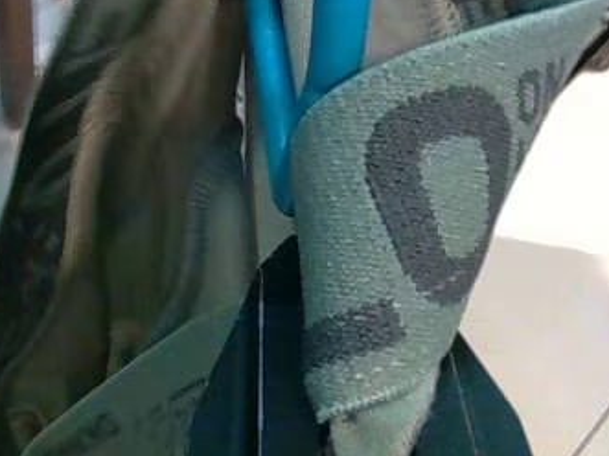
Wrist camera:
Pixel (482, 223) — depth? No need to be exact. Write numbers in words.
seventy-three millimetres

How far is pixel (492, 140) away from pixel (328, 236)? No need to be exact. Write numbers in words.
eighteen millimetres

What's the distance to pixel (302, 182) from the camera position? No need to be exact. Write numbers in words.
seventy-four millimetres

What distance is there between pixel (482, 223) and pixel (265, 405)? No need to be exact. Write numbers in words.
twenty-seven millimetres

Along the viewing direction, how far away is pixel (451, 271)? No need to be exact. Write numbers in words.
seventy-two millimetres

distance camera pixel (328, 236)
No need to be exact. Write numbers in words.
seventy-one millimetres

